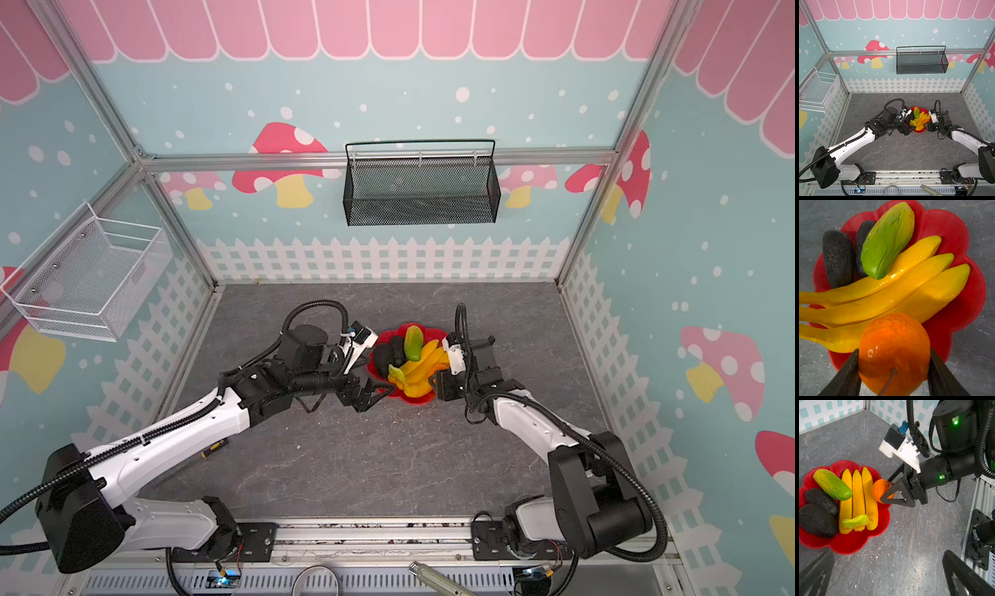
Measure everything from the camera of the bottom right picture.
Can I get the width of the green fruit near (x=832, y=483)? 0.046 m
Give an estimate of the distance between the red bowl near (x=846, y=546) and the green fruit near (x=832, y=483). 0.143 m
